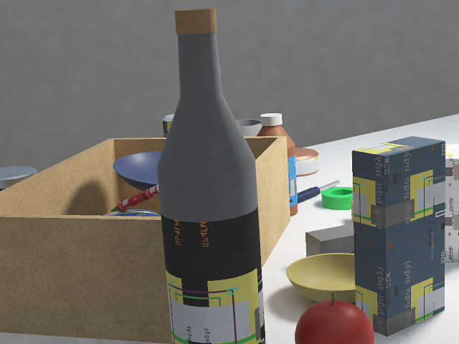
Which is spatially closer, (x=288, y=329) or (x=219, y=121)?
(x=219, y=121)

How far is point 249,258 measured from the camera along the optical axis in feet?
1.822

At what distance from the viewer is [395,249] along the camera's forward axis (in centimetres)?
65.2

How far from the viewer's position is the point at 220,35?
4105mm

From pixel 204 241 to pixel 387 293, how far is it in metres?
0.206

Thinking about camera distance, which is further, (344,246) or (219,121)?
(344,246)

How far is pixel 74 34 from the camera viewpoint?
13.466 ft

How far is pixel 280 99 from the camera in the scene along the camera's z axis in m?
4.189

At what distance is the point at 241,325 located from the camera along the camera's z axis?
0.560 metres

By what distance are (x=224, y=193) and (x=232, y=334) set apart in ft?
0.365

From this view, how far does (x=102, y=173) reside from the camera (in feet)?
3.342

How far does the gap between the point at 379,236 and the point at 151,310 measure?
217 millimetres

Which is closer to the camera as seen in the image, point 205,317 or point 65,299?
point 205,317

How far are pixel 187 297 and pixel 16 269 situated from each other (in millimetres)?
227

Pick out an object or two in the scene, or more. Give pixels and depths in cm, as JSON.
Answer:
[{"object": "pen", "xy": [137, 198], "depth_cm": 83.5}, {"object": "screwdriver", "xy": [313, 191], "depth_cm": 112.3}]

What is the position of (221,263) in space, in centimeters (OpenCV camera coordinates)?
(-0.6, 6.8, 54.3)

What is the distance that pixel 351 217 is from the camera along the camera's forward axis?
1.019 meters

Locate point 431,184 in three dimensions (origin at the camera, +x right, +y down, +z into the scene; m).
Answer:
(0.184, 0.011, 0.669)
